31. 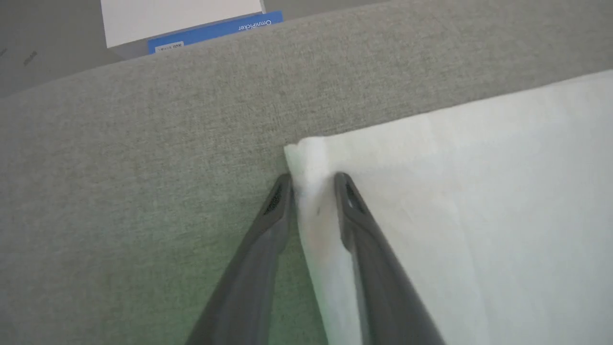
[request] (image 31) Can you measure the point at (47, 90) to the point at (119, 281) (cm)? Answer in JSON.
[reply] {"result_cm": 9.7}
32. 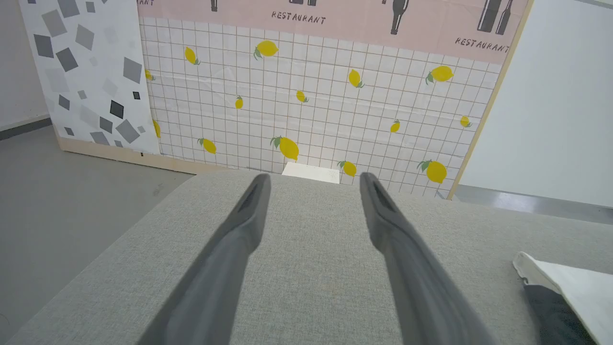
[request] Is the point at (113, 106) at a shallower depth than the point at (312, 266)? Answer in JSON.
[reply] {"result": false}
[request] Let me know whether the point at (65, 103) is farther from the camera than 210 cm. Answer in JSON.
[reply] {"result": false}
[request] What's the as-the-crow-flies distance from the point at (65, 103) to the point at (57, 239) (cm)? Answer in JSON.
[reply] {"result_cm": 65.8}
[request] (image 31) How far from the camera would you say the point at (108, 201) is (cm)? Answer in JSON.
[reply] {"result_cm": 10.4}
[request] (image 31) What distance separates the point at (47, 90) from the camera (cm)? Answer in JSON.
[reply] {"result_cm": 10.7}
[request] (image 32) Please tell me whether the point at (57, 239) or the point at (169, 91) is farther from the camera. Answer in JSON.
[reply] {"result": "point at (169, 91)"}
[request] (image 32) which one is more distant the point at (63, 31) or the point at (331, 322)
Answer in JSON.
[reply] {"result": "point at (63, 31)"}
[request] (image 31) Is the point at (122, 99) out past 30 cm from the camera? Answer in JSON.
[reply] {"result": false}
